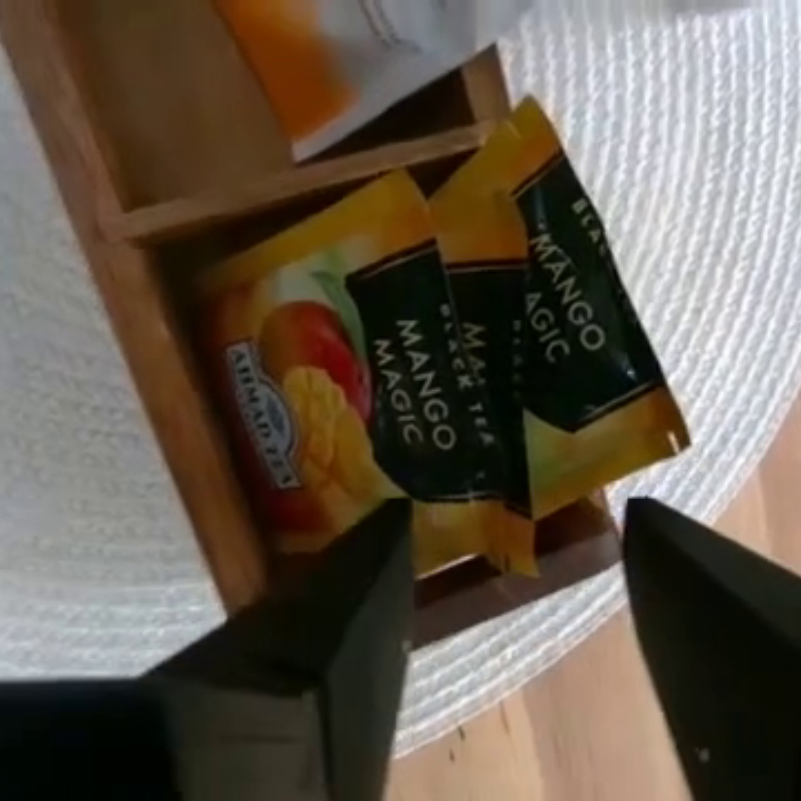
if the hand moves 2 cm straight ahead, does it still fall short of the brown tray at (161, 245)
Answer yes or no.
yes
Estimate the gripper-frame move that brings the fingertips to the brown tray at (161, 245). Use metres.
left: 0.065 m, up: 0.037 m, forward: 0.033 m
